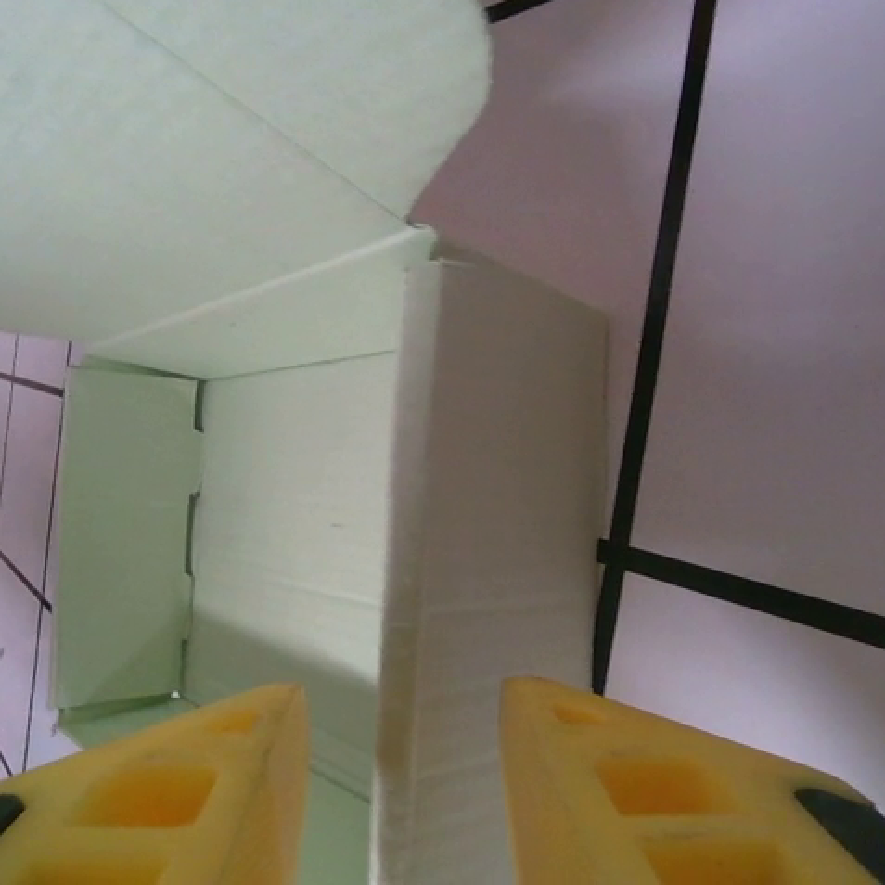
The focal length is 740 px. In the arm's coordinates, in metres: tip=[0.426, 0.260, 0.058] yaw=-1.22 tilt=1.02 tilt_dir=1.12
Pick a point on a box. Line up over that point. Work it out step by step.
Box: pixel (488, 551)
Where the gripper would land: (425, 714)
Offset right in the image ≈ 0.001 m
Offset up in the image ≈ 0.021 m
Image right, in the arm's axes = (cos(yaw), sin(yaw)) = (cos(-1.22), sin(-1.22)) = (0.344, -0.939)
Image up, in the arm's axes = (-sin(yaw), cos(yaw)) = (0.939, 0.344)
Move = offset right × image right + offset up × image up = 0.001 × (0.344, -0.939) + 0.021 × (0.939, 0.344) = (0.020, 0.006) m
Goal = tip + move = (0.426, 0.260) + (0.020, 0.006) = (0.446, 0.266) m
Length of the move = √(0.020² + 0.006²) = 0.021 m
Lined up before moving (within 0.02 m)? 0.021 ≥ 0.02, so no
